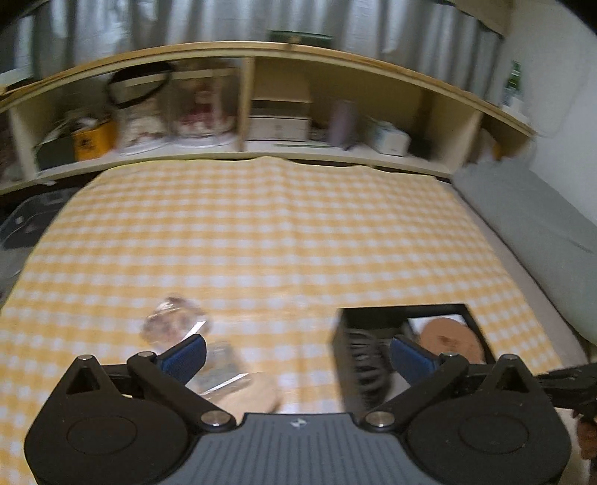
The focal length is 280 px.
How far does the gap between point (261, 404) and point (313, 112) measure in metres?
0.823

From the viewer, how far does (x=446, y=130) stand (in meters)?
0.776

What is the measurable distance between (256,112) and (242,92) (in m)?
0.151

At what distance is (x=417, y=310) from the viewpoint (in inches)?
13.03

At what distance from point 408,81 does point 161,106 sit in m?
0.650

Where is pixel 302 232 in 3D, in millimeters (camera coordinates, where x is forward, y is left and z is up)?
(490, -10, 70)

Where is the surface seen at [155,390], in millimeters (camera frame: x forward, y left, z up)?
(71, 43, -36)

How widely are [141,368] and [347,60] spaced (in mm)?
687

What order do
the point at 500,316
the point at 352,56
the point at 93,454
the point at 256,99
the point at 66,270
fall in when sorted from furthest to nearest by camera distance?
the point at 256,99 → the point at 352,56 → the point at 500,316 → the point at 66,270 → the point at 93,454

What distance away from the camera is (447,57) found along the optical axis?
0.708 metres

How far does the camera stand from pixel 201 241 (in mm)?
432

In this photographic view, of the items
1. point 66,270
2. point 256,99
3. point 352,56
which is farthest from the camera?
point 256,99

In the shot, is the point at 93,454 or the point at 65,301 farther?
the point at 65,301

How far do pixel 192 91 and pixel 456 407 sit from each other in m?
0.807

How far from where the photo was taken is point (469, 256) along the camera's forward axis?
52.1 cm

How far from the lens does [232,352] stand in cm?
31.5

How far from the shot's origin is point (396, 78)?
0.535 meters

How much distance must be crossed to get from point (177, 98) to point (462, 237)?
803 mm

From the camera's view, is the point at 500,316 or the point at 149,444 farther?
the point at 500,316

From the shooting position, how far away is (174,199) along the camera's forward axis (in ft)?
1.622

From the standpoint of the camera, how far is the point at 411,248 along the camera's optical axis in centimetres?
50.5

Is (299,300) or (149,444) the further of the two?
(299,300)

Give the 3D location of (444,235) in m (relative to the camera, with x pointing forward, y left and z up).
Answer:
(0.553, -0.326, 0.080)
